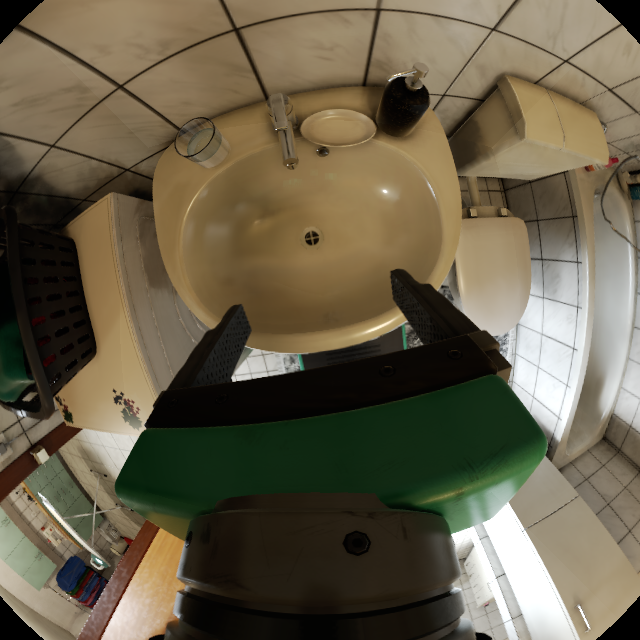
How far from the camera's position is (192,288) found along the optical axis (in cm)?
47.3

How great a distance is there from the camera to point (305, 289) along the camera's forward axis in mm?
573

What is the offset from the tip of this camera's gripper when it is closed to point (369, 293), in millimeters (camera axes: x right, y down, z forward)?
(106, -42, 342)

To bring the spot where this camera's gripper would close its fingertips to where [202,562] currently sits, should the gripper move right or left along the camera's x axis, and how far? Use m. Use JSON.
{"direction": "left", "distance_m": 0.017}

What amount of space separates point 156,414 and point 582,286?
52.39 inches

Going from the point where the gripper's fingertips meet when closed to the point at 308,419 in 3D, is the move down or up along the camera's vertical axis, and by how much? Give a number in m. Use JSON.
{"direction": "down", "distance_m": 0.038}

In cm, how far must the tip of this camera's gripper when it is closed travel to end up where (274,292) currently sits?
40.1

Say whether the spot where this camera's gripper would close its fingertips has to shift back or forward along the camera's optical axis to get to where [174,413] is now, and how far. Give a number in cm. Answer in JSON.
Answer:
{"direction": "back", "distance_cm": 11.6}

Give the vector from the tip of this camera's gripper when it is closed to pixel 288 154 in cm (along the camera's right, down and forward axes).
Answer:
(-4.8, -25.0, 15.9)

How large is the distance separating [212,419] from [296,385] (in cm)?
2.7

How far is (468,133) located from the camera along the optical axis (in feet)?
1.569

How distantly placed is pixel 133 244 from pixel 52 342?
0.281 metres

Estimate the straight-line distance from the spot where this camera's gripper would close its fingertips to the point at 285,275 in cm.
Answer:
41.2

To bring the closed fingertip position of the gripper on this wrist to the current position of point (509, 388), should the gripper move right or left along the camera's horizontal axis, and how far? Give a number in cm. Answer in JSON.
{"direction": "right", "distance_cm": 4.8}

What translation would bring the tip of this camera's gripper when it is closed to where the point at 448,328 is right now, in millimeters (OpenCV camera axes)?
(55, 17, -89)

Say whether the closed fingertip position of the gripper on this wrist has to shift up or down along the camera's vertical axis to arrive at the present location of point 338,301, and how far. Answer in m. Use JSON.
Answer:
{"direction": "up", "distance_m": 0.026}

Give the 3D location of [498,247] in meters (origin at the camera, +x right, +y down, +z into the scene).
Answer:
(0.650, -0.264, 0.743)

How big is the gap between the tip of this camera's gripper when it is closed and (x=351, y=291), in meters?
0.374

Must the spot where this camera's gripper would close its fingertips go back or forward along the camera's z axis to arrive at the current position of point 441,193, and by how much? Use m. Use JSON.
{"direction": "forward", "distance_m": 0.221}

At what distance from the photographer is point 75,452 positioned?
1808 mm
